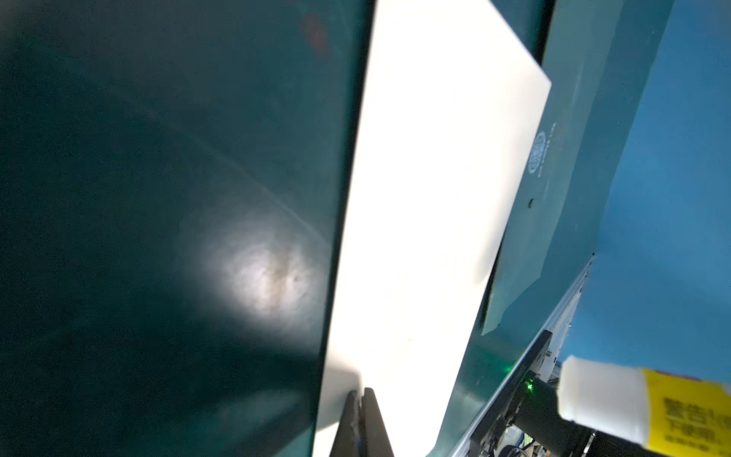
[INFO] distance from camera to pixel (456, 163): 3.6 inches
[INFO] pixel (305, 23) depth: 2.0 inches
[INFO] pixel (656, 383) camera depth: 3.4 inches
[INFO] Euclidean pixel (527, 291)–pixel (456, 163): 7.8 inches
[INFO] estimated depth of pixel (496, 433): 11.9 inches
[INFO] front-most of pixel (616, 319), pixel (620, 74): Pixel (620, 74)
[INFO] pixel (527, 291) distance to camera: 9.3 inches
